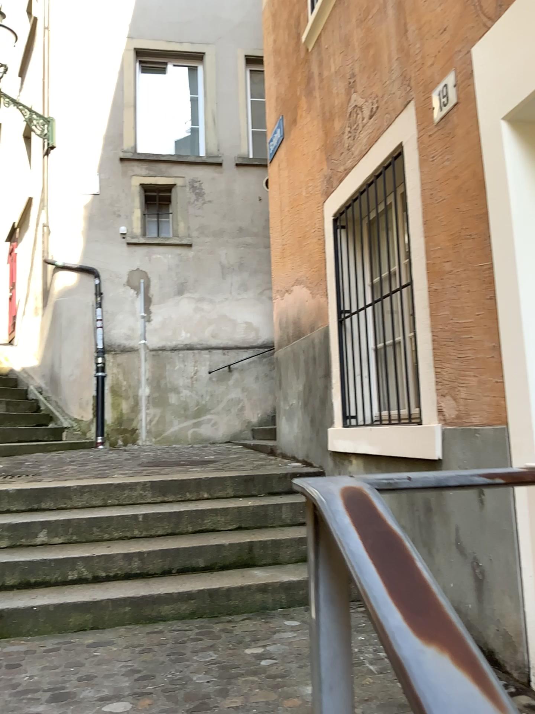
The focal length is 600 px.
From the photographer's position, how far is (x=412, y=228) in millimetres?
2943

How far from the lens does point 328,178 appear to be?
4.01m

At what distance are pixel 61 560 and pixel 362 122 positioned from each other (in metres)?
3.00

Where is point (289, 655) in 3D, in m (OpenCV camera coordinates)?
(0.09, 1.23, 2.45)

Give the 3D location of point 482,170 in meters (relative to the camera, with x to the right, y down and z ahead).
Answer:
(0.83, -0.71, 2.31)

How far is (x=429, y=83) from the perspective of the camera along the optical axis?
2758 mm

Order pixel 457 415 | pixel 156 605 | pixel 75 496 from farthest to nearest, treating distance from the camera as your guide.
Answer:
1. pixel 75 496
2. pixel 156 605
3. pixel 457 415

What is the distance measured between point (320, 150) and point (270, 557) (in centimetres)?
270

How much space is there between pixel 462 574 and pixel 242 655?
98cm

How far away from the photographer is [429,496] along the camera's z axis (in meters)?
2.84

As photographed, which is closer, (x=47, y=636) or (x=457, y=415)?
(x=457, y=415)

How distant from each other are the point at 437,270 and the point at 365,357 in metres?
1.29

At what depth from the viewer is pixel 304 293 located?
4719mm

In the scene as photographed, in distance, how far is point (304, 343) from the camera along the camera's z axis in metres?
4.65

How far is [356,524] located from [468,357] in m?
2.12

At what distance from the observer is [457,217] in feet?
8.22

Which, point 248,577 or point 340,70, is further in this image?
point 340,70

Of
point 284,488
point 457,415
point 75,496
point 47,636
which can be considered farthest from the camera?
point 284,488

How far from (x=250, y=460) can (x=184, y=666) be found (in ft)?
6.72

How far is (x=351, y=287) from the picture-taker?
4.09m

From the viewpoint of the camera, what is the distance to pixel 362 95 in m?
3.51

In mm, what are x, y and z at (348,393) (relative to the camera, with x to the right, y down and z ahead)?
(519, 249, 3889)

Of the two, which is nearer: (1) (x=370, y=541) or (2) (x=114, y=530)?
(1) (x=370, y=541)
